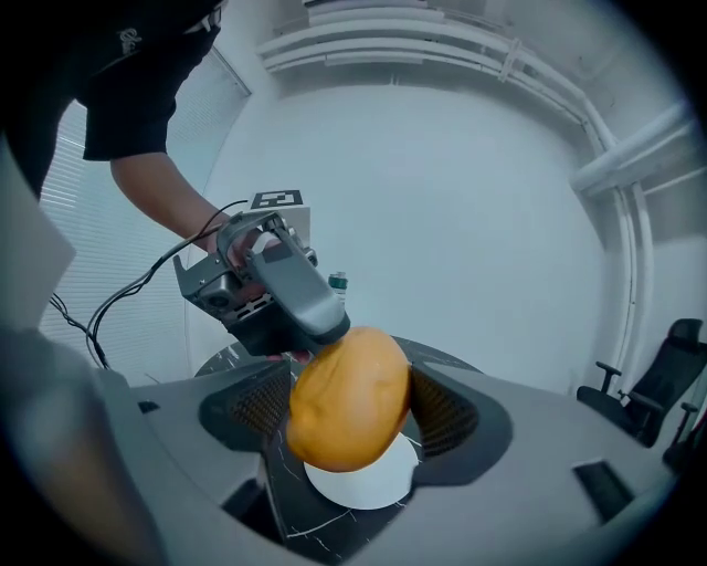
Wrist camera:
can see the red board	Nope
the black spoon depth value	No black spoon in view
line length the point at (470, 230) to the food at (348, 401)	109.3 cm
deeper object, the point at (400, 158) vs the point at (357, 385)	The point at (400, 158)
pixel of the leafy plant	Not in frame
the point at (350, 373) camera range	6.9 cm
